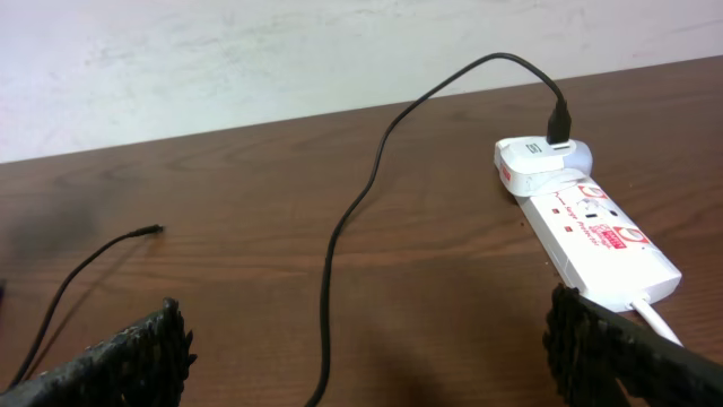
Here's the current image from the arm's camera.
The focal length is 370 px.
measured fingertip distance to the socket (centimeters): 24.8
